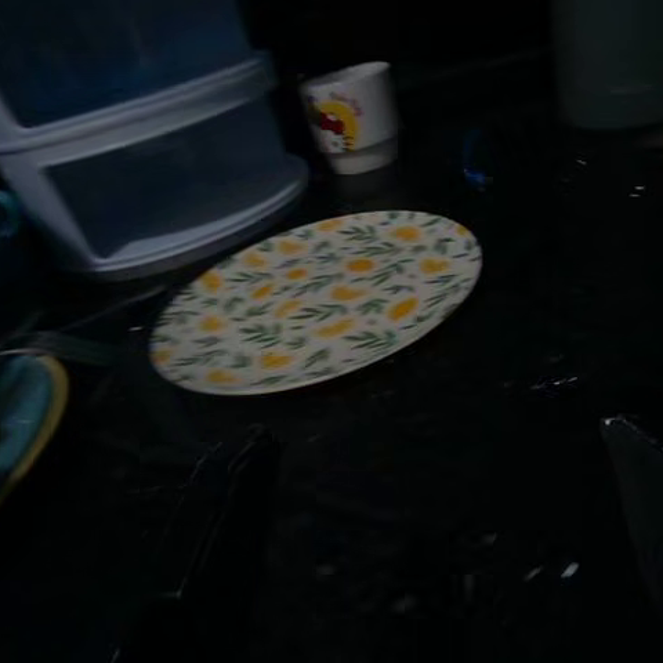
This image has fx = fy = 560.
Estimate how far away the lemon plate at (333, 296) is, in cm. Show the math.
Actual size ≈ 19.9 cm
Opposite edges: (150, 357), (479, 248)
Size in the image = sqrt((479 - 150)^2 + (357 - 248)^2) = 347 px
Depth = focal length * actual size / size in the image = 560 * 19.9 / 347 = 32.1 cm
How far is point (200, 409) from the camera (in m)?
0.276
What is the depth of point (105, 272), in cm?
44.1
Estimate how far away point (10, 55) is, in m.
0.392
